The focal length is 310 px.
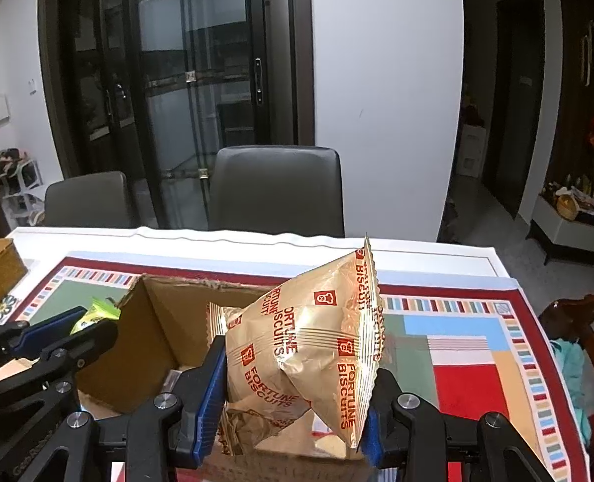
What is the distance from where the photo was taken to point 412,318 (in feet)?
1.40

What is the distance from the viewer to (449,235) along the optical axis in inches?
78.38

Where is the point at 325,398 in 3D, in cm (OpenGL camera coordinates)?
(0.8, -4.3, -7.7)

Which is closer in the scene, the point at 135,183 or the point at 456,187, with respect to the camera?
the point at 135,183

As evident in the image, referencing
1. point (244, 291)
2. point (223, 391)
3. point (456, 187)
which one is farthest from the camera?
point (456, 187)

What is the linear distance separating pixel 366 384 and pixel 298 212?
76.7cm

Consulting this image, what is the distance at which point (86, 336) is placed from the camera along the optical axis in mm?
126

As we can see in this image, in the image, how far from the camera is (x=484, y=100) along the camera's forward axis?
264.8 cm

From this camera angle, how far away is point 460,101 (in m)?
1.02

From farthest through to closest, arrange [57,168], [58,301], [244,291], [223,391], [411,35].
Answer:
[57,168]
[411,35]
[58,301]
[244,291]
[223,391]

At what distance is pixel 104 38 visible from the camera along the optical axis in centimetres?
115.2

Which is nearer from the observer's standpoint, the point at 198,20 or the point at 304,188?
the point at 304,188

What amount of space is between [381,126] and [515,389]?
107.3 centimetres

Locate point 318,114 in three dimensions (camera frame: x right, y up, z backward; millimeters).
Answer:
(90, 512, -1162)

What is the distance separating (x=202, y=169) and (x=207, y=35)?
69.6 cm

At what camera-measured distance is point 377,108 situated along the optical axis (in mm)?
1109

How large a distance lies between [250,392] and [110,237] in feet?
2.38

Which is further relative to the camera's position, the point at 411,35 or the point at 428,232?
the point at 428,232

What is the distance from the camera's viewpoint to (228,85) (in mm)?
1255

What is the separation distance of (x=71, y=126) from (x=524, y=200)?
3.40 m

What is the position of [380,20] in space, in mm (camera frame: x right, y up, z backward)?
(322, 838, -910)

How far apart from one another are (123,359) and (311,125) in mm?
1139

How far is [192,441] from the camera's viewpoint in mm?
61
